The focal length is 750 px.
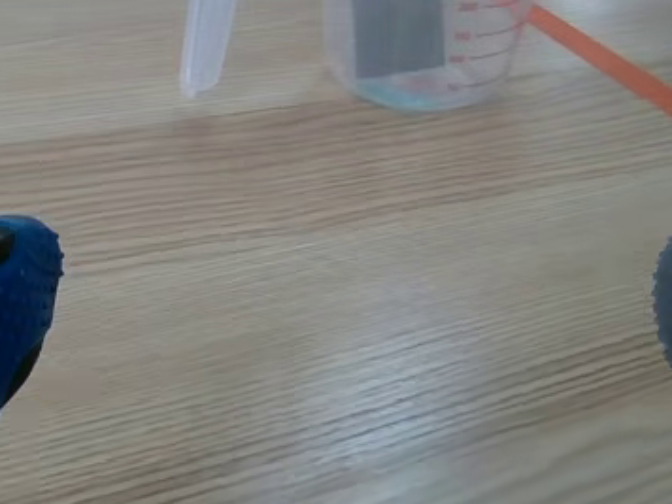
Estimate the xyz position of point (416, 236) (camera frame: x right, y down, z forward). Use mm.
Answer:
(25, -5, 235)

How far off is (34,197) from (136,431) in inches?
4.03

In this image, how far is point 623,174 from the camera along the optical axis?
27.5 cm

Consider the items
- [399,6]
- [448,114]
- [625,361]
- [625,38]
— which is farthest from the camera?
[625,38]

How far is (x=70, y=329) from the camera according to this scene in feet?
0.624

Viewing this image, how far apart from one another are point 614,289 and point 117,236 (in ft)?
0.487

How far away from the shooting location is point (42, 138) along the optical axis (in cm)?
26.1

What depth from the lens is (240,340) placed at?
19.3 cm

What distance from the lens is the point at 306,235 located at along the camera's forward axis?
23.1 cm

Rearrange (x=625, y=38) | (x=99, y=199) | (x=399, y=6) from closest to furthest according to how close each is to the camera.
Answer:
1. (x=99, y=199)
2. (x=399, y=6)
3. (x=625, y=38)

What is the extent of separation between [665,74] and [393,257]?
19.8cm

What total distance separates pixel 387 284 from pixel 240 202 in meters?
0.058

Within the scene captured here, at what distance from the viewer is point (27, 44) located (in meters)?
0.321

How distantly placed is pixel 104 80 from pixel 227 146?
7.3 centimetres

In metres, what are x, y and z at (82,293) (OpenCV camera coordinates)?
(-0.070, 0.012, 0.201)

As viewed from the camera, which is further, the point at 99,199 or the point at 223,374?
the point at 99,199

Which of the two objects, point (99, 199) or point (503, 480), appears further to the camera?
point (99, 199)

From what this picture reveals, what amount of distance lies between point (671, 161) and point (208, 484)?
215mm

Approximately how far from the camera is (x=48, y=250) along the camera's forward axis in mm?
107

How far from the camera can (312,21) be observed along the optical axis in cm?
36.4

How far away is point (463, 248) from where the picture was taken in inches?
9.15

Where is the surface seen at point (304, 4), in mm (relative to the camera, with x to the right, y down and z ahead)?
(-16, -127, 381)

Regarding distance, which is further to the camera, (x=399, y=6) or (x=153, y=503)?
(x=399, y=6)
